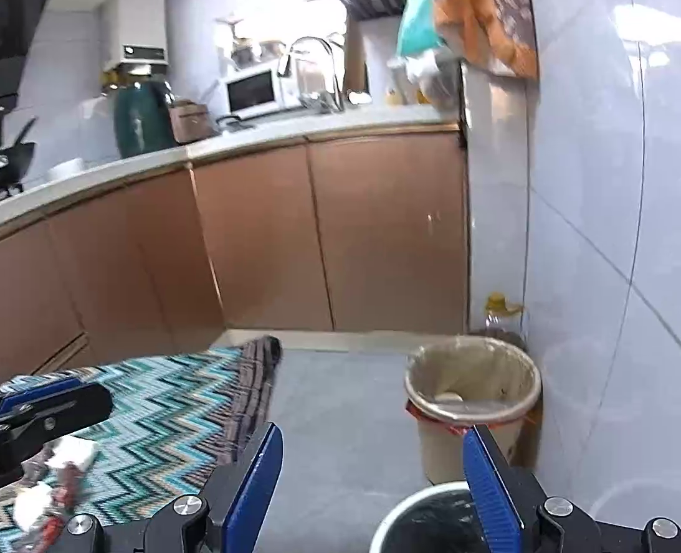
Compared to point column 547, row 382, how much farther from the lens is point column 481, row 185 (meters)?

0.239

I want to know how far point column 104, row 80 is from the camera. (in meters)

1.339

Between point column 161, row 71 and point column 285, row 404, which is nearer the lens?

point column 285, row 404

I want the one farther from the camera, point column 630, row 93 or point column 252, row 155.

point column 252, row 155

I'm wondering how far point column 481, row 185 is from point column 161, row 71. (in meters)

1.635

